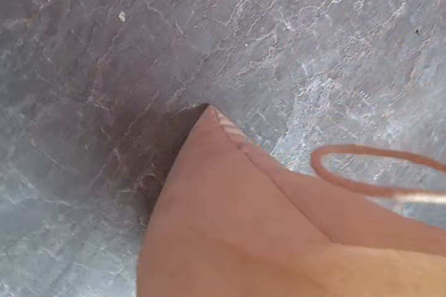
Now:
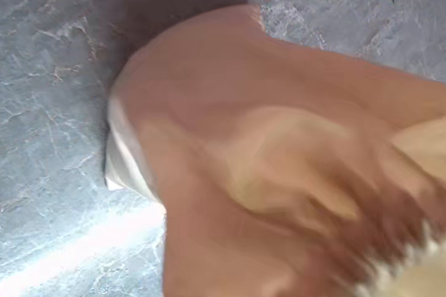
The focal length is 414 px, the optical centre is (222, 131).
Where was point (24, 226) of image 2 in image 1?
out of view
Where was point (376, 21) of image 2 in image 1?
[408, 57]
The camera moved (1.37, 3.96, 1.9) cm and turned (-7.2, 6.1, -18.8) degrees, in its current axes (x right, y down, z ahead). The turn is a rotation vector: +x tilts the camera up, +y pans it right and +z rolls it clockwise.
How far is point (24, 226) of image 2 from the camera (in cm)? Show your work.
In image 1: out of view, so can't triangulate
Estimated depth ≈ 33.3 cm
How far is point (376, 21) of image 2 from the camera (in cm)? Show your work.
In image 1: (408, 57)
Lens distortion: small, but non-square pixels can throw off triangulation
Estimated depth ≈ 43.5 cm
